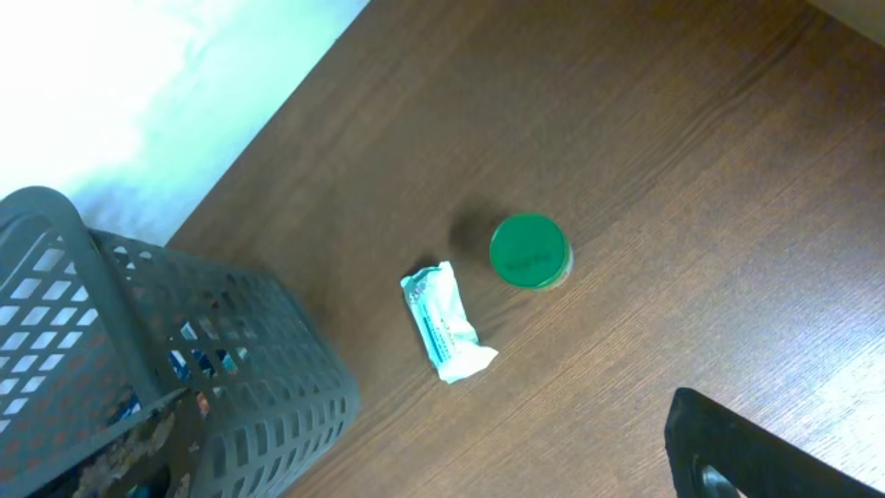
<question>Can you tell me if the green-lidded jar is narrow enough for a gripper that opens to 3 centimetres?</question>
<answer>Nope.</answer>
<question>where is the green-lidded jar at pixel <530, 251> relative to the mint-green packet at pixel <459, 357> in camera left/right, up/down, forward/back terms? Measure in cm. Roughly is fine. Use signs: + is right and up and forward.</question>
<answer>[+6, +11, -6]</answer>
